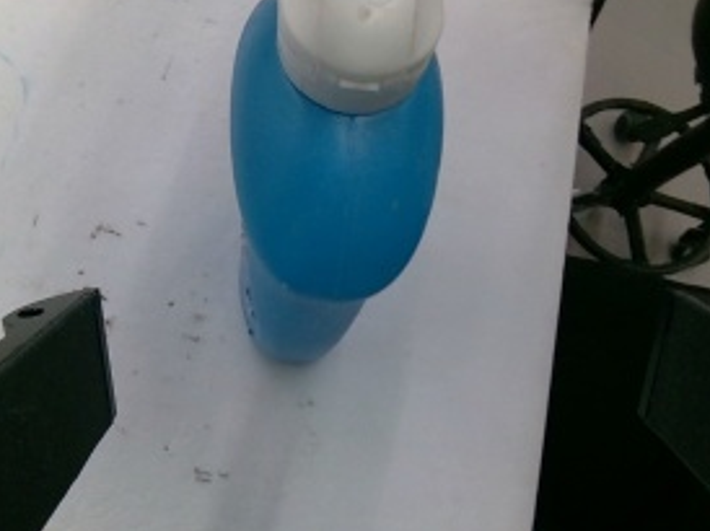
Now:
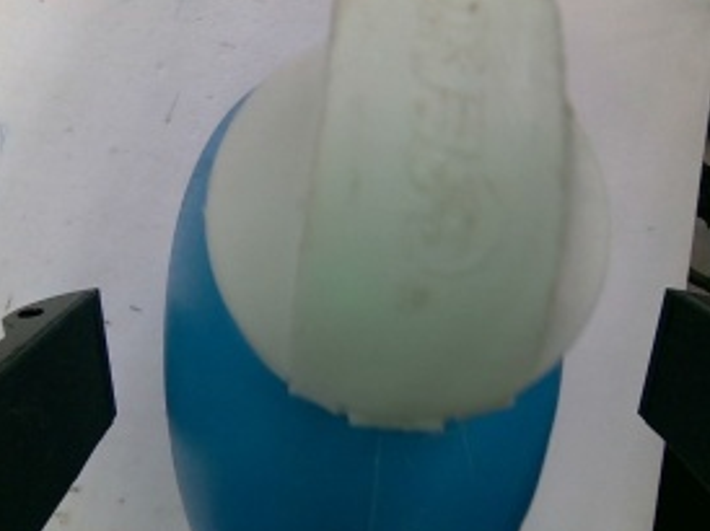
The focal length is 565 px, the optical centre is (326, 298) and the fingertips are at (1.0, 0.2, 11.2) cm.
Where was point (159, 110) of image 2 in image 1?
[156, 70]
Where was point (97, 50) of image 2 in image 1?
[103, 22]
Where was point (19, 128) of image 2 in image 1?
[40, 82]
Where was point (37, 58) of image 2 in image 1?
[53, 27]
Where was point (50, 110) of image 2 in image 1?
[66, 68]
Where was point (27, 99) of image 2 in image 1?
[46, 60]
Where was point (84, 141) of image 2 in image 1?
[94, 93]
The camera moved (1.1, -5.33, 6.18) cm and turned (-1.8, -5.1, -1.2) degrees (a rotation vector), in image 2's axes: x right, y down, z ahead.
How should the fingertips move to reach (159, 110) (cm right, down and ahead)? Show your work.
Same point in image 1: (156, 70)
Lens distortion: small
Without the rotation = (156, 70) rotated by (1.8, 5.1, 1.2) degrees = (213, 51)
Parallax in y = 51 - 110 = -59 px
Pixels from centre = 51 - 298 = -247 px
Depth = (focal length × move down - pixels from centre × move ahead) / parallax = (565 × (-5.33) - (-247) × 6.18) / (-59) = (-3011.45 - (-1526.46)) / (-59) = -1484.99 / (-59) = 25.2 cm
Right of the camera = (x - centre x) × depth / focal length = (159 - 326) × 25.2 / 565 = -7.4 cm
Down from the camera = (y - centre y) × depth / focal length = (110 - 298) × 25.2 / 565 = -8.4 cm
Offset = (right, down, depth) - fingertips = (-7.4, -8.4, 25.2) - (1.0, 0.2, 11.2) = (-8.4, -8.6, 14.0) cm
Between the fingers? no
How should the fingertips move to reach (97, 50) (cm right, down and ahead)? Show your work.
Same point in image 1: (103, 22)
Lens distortion: small
Without the rotation = (103, 22) rotated by (1.8, 5.1, 1.2) degrees = (162, 4)
Parallax in x = 162 - 97 = 65 px
Pixels from centre = 162 - 326 = -164 px
Depth = (focal length × move right - pixels from centre × move ahead) / parallax = (565 × 1.1 - (-164) × 6.18) / 65 = (621.5 - (-1013.52)) / 65 = 1635.02 / 65 = 25.2 cm
Right of the camera ≈ -10.3 cm
Down from the camera ≈ -11.1 cm
Offset = (right, down, depth) - fingertips = (-10.3, -11.1, 25.2) - (1.0, 0.2, 11.2) = (-11.3, -11.3, 14.0) cm
Between the fingers? no
